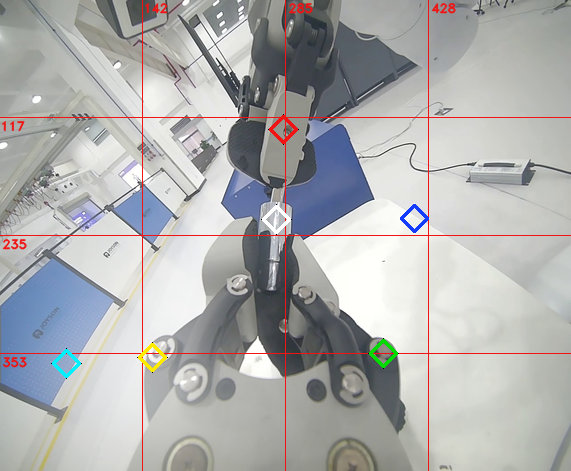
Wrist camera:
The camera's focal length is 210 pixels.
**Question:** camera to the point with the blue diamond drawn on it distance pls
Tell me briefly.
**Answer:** Depth: 46.7 centimeters.

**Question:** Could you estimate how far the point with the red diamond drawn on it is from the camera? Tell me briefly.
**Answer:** 11.7 centimeters from the camera.

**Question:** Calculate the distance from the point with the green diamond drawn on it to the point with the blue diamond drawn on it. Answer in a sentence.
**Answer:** It comes to 49.0 centimeters.

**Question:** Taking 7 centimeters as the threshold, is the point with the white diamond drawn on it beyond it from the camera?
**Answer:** Yes.

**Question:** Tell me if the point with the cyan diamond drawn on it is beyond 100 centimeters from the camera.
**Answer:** Yes.

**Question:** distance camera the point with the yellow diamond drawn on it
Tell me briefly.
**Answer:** About 6.4 centimeters from the camera.

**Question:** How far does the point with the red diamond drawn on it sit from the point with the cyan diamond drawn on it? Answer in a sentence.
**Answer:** I get 329.0 centimeters.

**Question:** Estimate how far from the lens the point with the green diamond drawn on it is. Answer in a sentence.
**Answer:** I'd say 7.2 centimeters.

